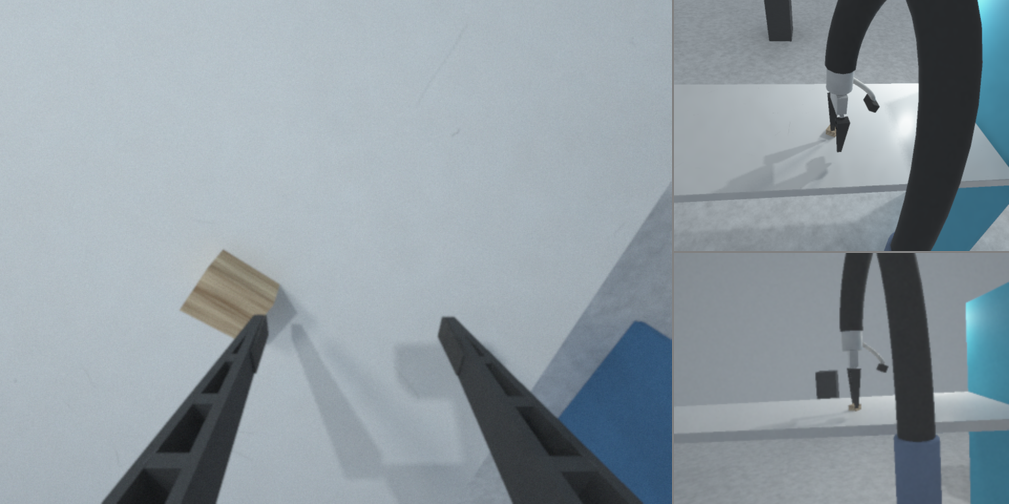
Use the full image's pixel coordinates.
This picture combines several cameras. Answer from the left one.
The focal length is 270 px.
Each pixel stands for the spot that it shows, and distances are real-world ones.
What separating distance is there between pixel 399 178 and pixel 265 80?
72 mm

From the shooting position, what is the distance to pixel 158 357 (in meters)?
0.178

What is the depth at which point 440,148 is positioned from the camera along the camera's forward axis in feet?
0.405

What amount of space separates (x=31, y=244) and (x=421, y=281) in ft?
0.693

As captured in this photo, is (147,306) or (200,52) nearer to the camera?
(200,52)

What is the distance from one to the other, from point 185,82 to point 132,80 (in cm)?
2.1

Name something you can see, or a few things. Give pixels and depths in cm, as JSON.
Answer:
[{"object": "block", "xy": [230, 295], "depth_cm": 13.4}]

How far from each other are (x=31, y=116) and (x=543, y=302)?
27.5cm

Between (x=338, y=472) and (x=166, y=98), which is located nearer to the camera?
(x=166, y=98)

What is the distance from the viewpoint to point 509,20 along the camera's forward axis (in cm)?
10.3

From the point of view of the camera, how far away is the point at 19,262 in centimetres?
14.6

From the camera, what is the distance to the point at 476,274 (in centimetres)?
15.3

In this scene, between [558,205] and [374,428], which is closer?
[558,205]

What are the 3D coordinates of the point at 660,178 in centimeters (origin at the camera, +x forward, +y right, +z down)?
(13.1, 15.8, -3.6)

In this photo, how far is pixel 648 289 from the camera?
1131mm

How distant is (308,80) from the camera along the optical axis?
0.111 meters

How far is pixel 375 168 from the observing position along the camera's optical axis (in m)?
0.127

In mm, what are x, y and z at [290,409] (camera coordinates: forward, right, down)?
(203, -35, 119)
